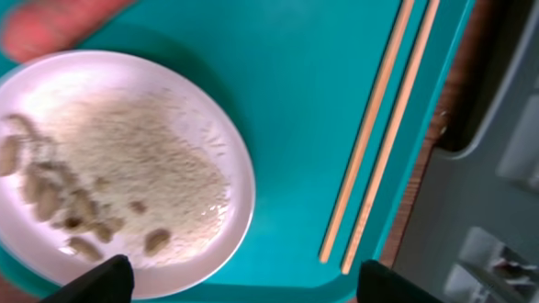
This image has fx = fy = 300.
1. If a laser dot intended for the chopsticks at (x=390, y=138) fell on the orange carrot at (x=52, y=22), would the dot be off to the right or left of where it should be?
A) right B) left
B
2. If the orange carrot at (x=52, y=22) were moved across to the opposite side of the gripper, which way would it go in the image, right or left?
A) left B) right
B
